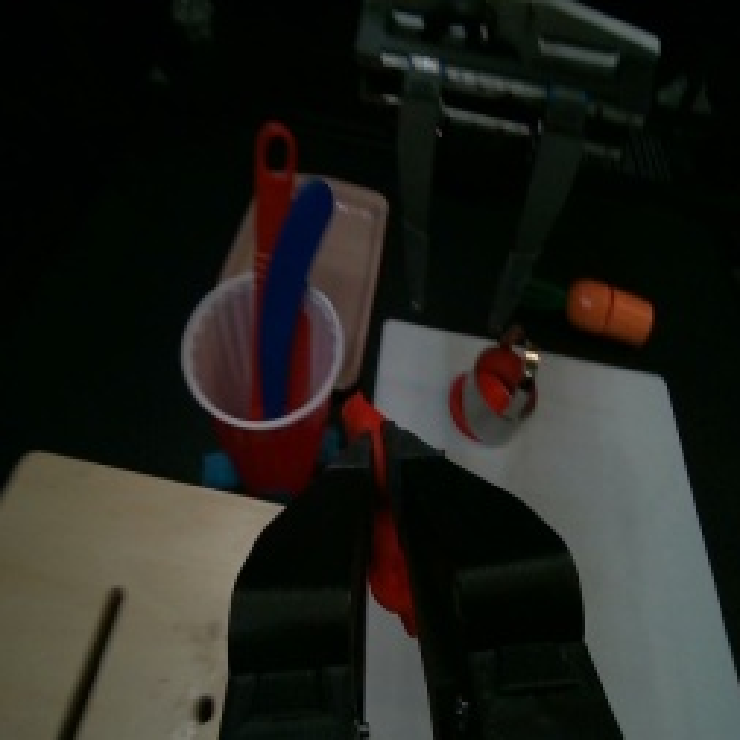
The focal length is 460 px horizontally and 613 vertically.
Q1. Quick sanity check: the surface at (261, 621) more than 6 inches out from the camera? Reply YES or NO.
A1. NO.

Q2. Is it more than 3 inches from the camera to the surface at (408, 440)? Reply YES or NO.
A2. YES.

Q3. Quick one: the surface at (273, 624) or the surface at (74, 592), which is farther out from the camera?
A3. surface at (74, 592)

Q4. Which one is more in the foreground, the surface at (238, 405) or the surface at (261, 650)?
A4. surface at (261, 650)

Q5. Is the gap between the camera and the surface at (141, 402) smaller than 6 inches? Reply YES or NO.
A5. NO.

